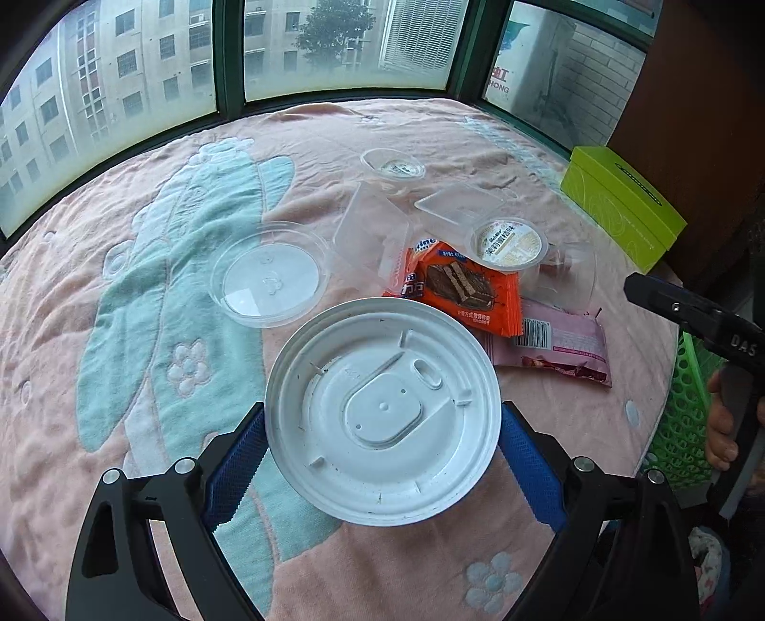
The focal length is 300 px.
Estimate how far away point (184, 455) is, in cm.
13.4
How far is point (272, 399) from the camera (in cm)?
11.0
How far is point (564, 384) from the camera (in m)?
0.190
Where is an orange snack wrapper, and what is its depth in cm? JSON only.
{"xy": [474, 294], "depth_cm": 18.4}
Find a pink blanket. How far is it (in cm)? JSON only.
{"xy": [463, 563], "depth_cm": 12.0}
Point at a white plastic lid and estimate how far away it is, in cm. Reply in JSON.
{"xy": [383, 404], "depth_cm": 11.7}
